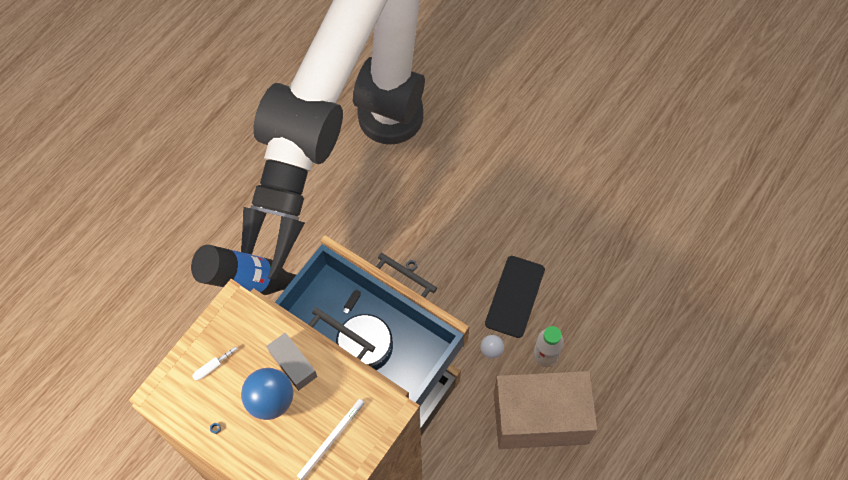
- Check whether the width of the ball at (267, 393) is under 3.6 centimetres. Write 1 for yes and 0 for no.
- 0
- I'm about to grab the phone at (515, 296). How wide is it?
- Around 7 centimetres
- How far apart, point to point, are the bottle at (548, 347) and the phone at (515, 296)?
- Around 16 centimetres
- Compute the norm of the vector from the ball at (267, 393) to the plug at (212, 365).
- Around 11 centimetres
